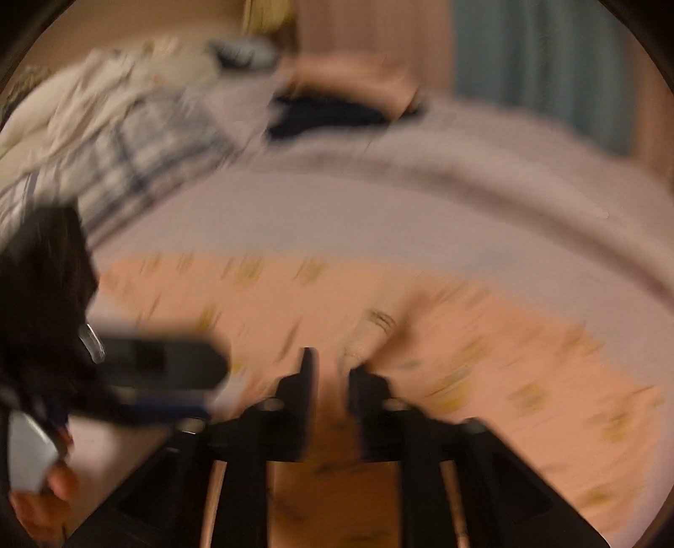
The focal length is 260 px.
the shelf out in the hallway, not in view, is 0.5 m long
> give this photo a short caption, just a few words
gripper reaching over a bed
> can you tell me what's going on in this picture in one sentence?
a black gripper is over a bed with a patterned orange cloth on it, reaching toward a small pale cylinder, with rumpled fabric and curtains in the background.
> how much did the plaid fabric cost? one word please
unknown
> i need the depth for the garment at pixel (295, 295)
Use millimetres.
186
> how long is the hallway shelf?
the hallway shelf is 0.5 m long.
